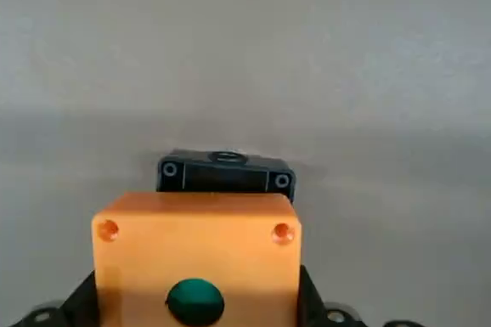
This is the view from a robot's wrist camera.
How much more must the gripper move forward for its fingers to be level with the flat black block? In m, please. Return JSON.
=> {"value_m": 0.014}
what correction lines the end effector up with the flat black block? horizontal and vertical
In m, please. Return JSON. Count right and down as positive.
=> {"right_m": 0.010, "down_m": -0.045}
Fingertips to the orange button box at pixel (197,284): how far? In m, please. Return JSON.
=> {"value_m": 0.035}
